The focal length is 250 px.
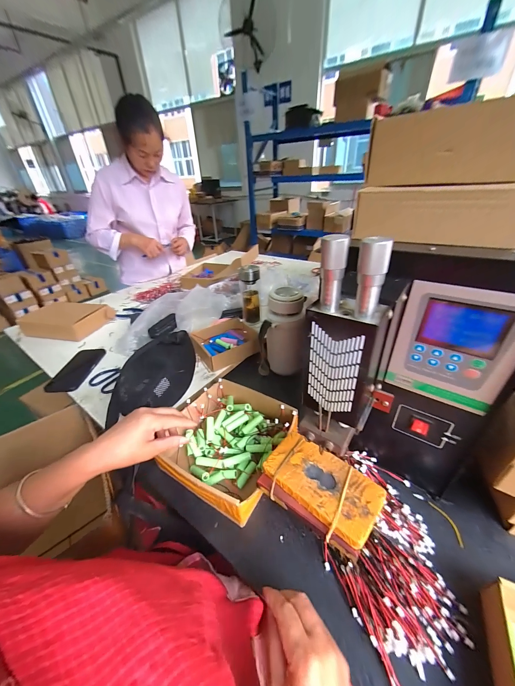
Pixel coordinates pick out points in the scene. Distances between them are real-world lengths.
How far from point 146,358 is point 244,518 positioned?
380 mm

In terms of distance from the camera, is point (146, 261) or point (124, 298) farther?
point (146, 261)

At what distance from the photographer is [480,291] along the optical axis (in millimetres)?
245

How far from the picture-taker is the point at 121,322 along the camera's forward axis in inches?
36.11

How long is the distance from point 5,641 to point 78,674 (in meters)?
0.048

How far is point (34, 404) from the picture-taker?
143.4cm

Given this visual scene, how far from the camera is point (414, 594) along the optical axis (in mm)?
309

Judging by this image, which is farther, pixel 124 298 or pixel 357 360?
pixel 124 298

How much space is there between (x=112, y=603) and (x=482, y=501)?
1.682ft

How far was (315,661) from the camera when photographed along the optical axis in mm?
211

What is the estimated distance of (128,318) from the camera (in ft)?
3.085

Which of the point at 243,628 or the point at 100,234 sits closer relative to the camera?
the point at 243,628

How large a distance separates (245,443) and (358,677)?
0.979ft

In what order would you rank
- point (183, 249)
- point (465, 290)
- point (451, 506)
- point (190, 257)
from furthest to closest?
point (190, 257)
point (183, 249)
point (451, 506)
point (465, 290)

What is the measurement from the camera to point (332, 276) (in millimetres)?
214

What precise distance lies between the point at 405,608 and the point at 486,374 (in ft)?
0.955

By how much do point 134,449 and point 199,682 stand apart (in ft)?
0.718

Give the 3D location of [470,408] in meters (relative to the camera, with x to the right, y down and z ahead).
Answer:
(0.258, 0.080, 0.304)

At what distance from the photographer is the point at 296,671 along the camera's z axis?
0.210 metres

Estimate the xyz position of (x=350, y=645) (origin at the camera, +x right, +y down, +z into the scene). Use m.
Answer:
(0.105, 0.340, 0.282)

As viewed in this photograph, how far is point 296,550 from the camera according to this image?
35.9 cm

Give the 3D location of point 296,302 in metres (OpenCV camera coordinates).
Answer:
(0.088, -0.092, 0.561)

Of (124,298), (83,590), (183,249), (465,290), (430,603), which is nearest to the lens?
(83,590)
